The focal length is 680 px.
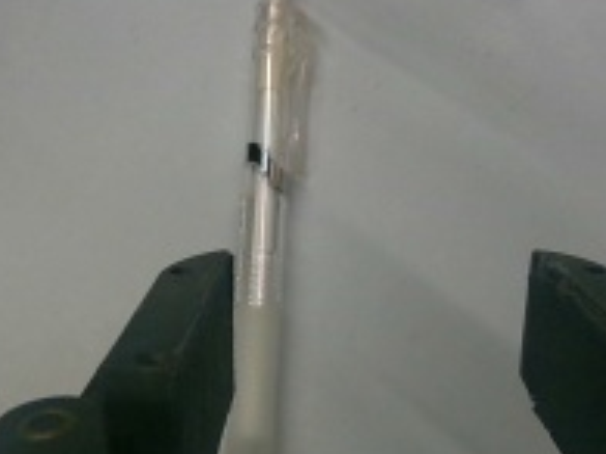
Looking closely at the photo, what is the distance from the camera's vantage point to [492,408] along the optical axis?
6.05 inches

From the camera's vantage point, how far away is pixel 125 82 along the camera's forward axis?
0.207m

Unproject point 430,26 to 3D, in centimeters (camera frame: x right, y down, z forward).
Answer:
(3.6, -5.6, 19.1)

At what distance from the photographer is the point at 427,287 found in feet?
0.546

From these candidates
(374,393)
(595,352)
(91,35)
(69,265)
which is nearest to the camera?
(595,352)

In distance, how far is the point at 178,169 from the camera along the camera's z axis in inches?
7.60

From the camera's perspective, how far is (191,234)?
0.607 feet

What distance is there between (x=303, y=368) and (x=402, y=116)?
7.2cm

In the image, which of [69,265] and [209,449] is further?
[69,265]

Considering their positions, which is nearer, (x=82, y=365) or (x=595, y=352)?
(x=595, y=352)

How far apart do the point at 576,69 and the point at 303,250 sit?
86mm

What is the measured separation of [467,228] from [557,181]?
2.5 centimetres

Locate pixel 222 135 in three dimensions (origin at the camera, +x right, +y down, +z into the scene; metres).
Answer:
(-0.023, -0.026, 0.194)

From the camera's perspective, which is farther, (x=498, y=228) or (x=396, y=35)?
(x=396, y=35)

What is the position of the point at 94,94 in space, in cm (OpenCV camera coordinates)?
(-6.3, -4.0, 20.8)

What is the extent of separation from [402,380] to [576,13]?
10.8 cm

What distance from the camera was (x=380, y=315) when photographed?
0.167 m

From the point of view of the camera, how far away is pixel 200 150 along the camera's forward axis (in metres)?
0.193

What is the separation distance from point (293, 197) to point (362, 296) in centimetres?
3.3

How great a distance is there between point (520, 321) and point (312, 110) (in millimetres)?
80

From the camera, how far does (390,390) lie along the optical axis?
16.0 cm

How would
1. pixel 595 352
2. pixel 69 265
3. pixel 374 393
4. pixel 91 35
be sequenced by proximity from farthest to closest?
pixel 91 35
pixel 69 265
pixel 374 393
pixel 595 352

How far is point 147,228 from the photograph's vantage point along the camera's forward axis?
7.43 inches
